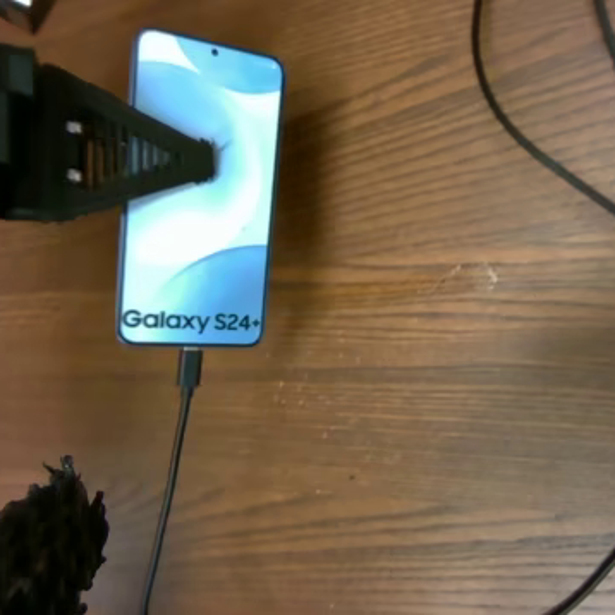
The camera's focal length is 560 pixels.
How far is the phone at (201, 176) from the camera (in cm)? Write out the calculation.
True size ≈ 15.8 cm
Endpoints: (190, 345), (210, 44)
Size in the image = √((210 - 190)² + (345 - 44)²) = 302 px
Distance = focal length × true size / size in the image = 560 × 15.8 / 302 = 29.3 cm
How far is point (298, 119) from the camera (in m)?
0.382
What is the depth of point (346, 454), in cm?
38.5
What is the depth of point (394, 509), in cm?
37.5
